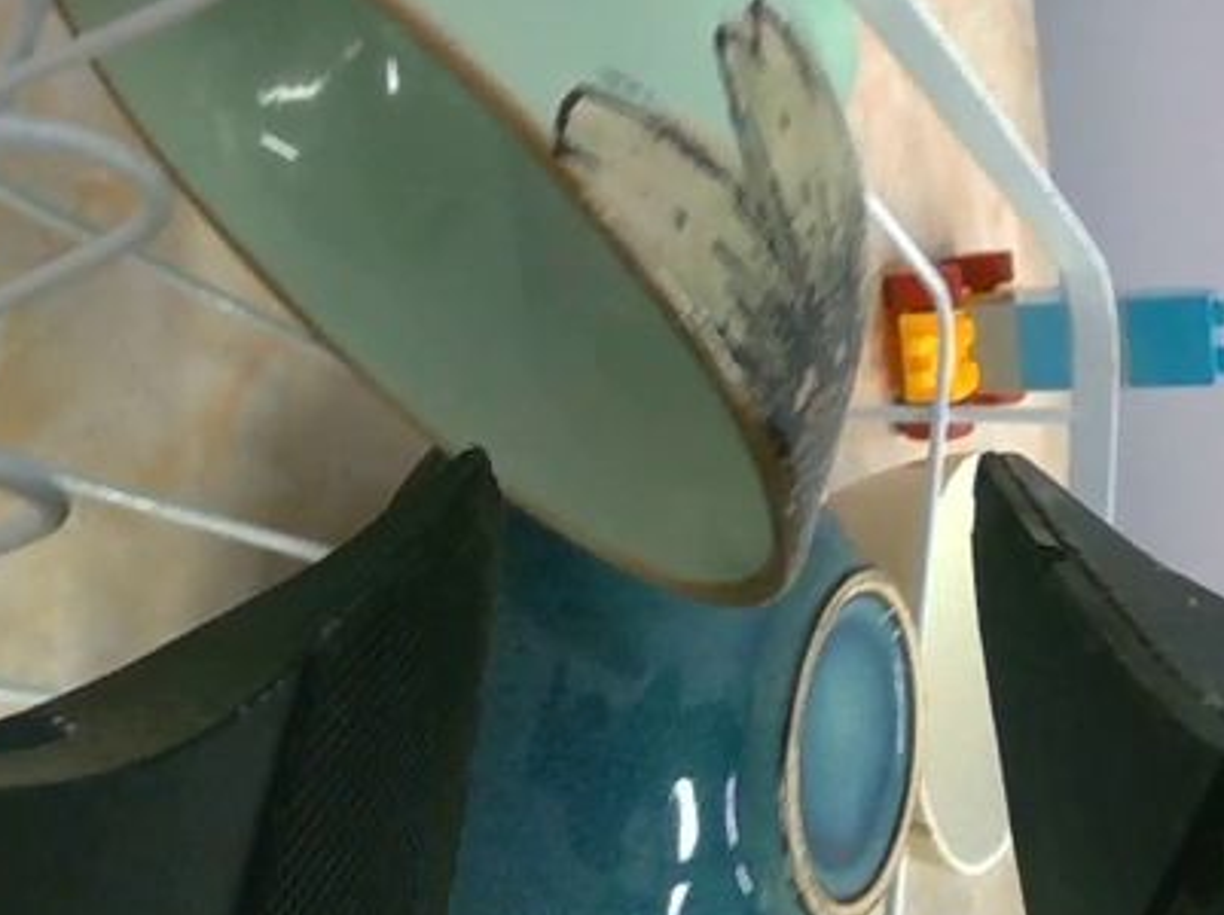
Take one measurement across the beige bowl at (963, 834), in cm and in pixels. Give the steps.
Actual size ≈ 10.4 cm
Edges: (902, 466), (935, 861)
Apparent size = √((935 - 902)² + (861 - 466)²) = 396 px
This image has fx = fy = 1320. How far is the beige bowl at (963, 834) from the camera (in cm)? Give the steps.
Distance = focal length × actual size / apparent size = 1320 × 10.4 / 396 = 34.7 cm
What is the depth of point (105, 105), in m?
0.213
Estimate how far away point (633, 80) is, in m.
0.118
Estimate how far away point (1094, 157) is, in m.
0.731
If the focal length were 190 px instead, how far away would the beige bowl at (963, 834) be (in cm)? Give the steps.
Distance = focal length × actual size / apparent size = 190 × 10.4 / 396 = 5.0 cm
